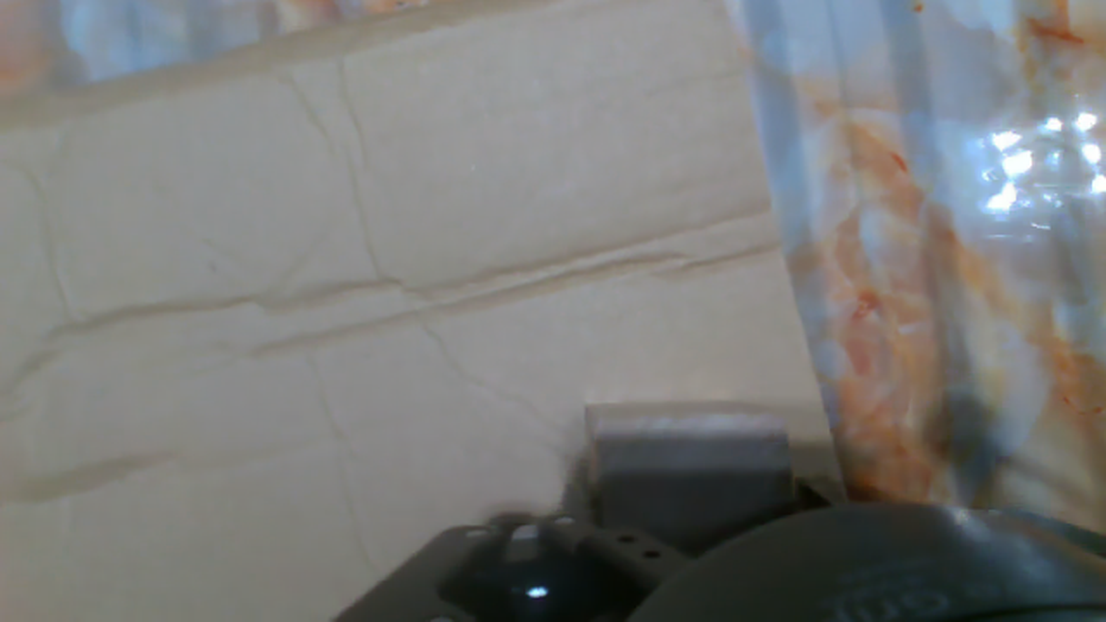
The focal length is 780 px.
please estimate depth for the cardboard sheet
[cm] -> 24.1
